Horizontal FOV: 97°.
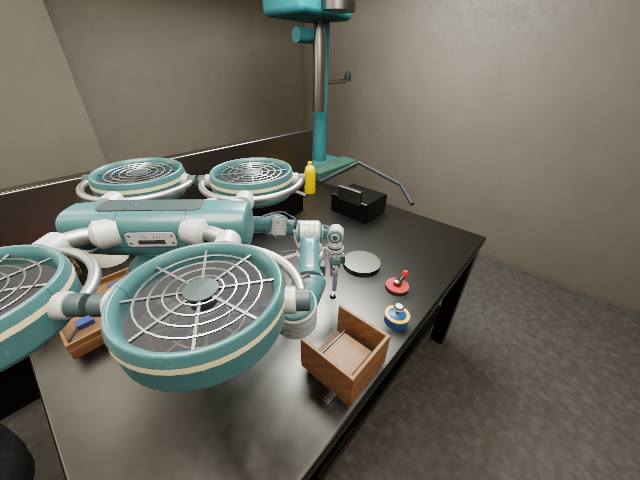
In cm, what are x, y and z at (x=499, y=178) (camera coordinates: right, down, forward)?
(163.7, -56.1, 258.1)

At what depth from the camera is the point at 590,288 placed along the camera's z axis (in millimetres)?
2448

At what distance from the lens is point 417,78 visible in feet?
8.898

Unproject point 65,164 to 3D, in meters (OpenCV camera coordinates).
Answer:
(-1.870, -0.555, 2.080)

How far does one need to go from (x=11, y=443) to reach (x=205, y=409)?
84.2 cm

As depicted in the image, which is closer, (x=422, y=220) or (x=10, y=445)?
(x=10, y=445)

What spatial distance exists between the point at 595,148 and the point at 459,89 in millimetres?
1120

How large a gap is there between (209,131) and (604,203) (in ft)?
11.551

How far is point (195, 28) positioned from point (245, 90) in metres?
0.682

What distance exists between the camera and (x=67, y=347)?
0.900m

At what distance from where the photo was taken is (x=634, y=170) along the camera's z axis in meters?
2.006

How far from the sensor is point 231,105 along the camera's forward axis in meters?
3.007

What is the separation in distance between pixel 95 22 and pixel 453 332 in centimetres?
344.2

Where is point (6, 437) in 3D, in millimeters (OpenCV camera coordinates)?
(-1125, 709, 1015)

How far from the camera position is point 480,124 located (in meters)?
2.516

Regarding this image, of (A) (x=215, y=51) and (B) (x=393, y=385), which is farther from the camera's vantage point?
(A) (x=215, y=51)

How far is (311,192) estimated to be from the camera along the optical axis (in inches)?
83.77

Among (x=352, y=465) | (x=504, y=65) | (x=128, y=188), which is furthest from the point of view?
(x=504, y=65)

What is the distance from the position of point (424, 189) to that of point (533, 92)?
3.919 feet

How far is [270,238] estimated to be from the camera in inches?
62.62

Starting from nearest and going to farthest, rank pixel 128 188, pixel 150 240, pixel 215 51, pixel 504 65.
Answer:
pixel 150 240 → pixel 128 188 → pixel 504 65 → pixel 215 51

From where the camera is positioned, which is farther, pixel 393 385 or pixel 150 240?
pixel 393 385

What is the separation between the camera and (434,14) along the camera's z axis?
242.7 centimetres
